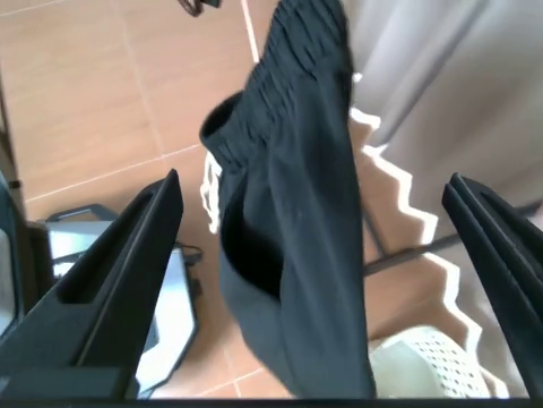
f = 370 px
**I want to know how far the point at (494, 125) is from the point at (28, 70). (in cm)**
164.1 cm.

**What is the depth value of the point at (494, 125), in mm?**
812 mm.

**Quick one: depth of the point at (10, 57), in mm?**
1474 mm.

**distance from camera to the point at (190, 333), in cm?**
99.6 cm.

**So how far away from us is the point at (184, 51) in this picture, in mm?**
1527 mm.

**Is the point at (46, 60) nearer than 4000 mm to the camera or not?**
Yes.

